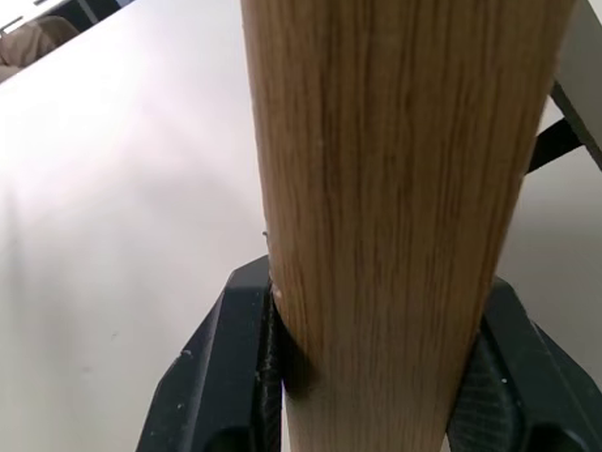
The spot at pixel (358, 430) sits 8.2 cm from the camera.
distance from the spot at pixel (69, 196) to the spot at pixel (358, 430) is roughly 28.2 cm
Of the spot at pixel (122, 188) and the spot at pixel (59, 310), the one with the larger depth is the spot at pixel (122, 188).
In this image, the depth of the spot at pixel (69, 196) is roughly 31.5 cm.
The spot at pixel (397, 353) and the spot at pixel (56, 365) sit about 18.7 cm from each other.
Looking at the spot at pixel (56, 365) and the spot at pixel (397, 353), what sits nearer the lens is the spot at pixel (397, 353).
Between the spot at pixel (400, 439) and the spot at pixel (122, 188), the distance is 24.8 cm.
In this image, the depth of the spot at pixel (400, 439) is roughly 8.3 cm.
